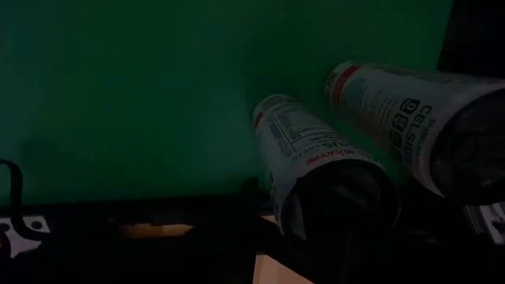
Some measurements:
Aligning the claw with the can at <428, 113> in the end effector's frame takes 0.066 metres to the right and 0.030 metres up.
Along where the gripper points, the separation between its tips and the can at <428, 113> is 0.013 metres.
